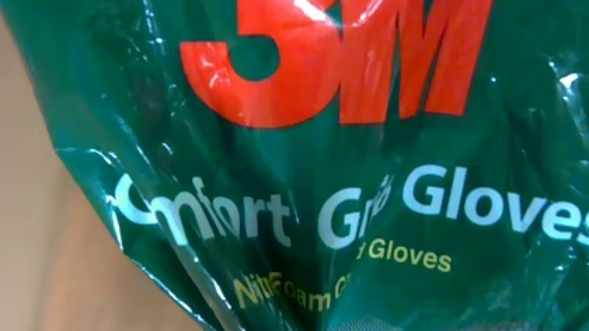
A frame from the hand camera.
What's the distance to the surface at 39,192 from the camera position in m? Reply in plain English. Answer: Roughly 0.260 m from the viewpoint.
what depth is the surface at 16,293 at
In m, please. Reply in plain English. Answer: The depth is 0.265 m.
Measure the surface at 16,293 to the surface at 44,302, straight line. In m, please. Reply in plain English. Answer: Roughly 0.016 m in a straight line.
